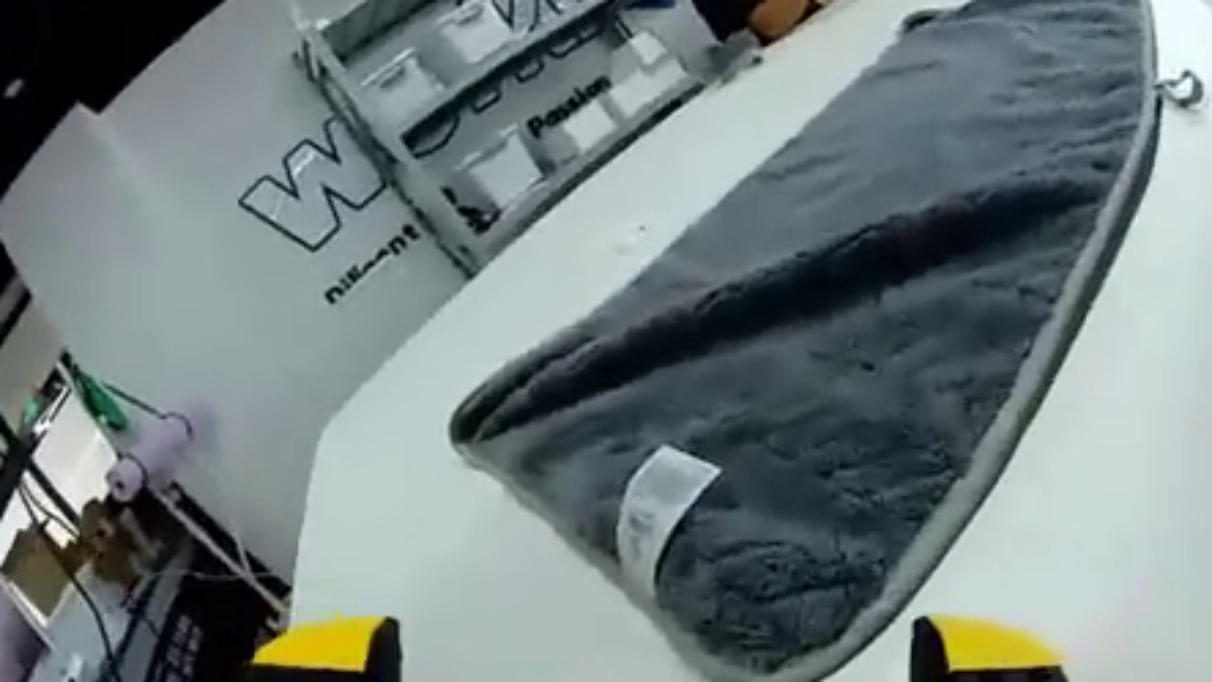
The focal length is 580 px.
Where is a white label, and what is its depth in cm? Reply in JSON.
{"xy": [663, 510], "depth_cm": 19.6}
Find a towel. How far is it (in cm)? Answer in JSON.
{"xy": [871, 313], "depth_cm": 23.1}
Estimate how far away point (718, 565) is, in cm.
17.0
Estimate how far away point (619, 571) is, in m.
0.211
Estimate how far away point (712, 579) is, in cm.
16.8
